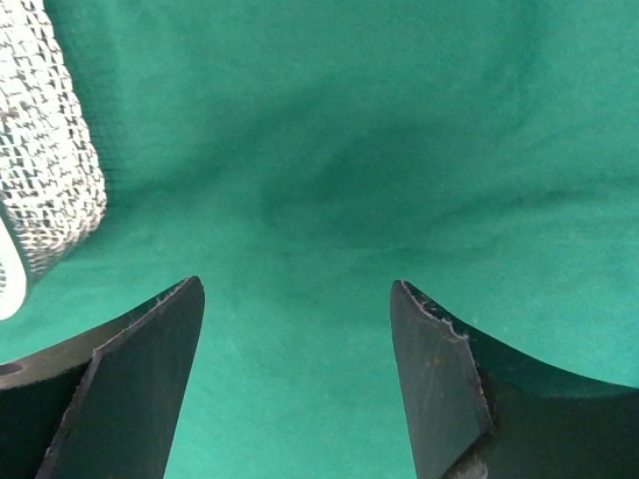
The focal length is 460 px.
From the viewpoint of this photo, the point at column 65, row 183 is 7 in away.
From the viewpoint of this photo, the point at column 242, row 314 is 9 in away.
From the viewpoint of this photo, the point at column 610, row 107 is 6 in away.
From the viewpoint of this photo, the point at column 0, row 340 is 11 in away.
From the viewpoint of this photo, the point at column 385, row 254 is 8 in away.
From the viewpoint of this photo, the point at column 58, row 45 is 7 in away.
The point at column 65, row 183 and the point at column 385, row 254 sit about 5 in from each other.
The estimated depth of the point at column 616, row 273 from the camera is 7 in.
